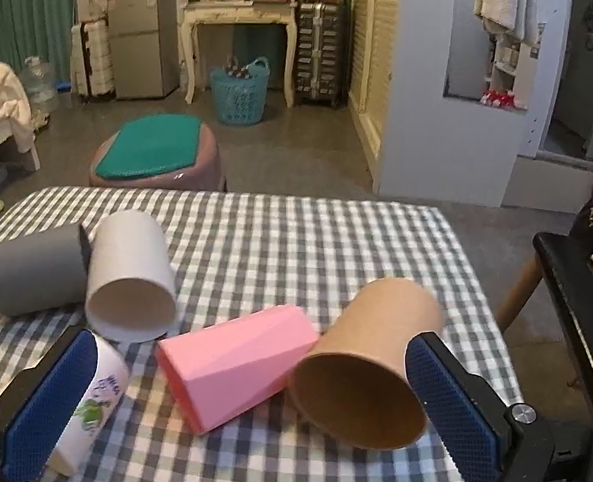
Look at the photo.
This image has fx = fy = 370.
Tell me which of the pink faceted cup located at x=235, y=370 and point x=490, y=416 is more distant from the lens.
The pink faceted cup located at x=235, y=370 is the more distant one.
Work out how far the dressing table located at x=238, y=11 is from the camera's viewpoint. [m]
About 2.033 metres from the camera.
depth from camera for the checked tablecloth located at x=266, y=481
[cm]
Somewhere near 19.4 centimetres.
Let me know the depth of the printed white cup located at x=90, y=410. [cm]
I'd estimate 17.9 centimetres.
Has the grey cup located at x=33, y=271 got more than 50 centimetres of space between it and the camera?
no
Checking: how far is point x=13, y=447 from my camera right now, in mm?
Somewhere near 51 millimetres.
